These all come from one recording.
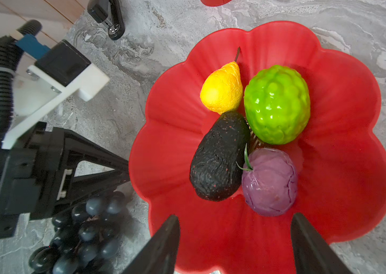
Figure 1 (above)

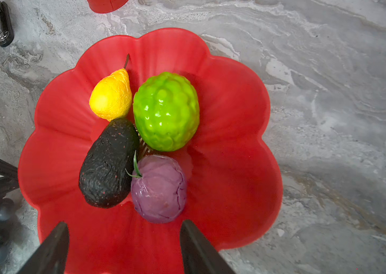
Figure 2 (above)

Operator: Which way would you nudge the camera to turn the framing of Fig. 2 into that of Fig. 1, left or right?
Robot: Left
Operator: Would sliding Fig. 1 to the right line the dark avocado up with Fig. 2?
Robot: No
